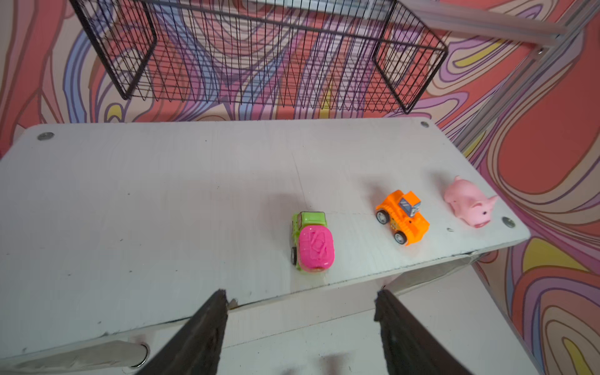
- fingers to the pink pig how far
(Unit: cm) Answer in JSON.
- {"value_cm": 20.4}
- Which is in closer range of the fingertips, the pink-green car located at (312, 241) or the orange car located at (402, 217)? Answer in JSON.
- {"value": "pink-green car"}
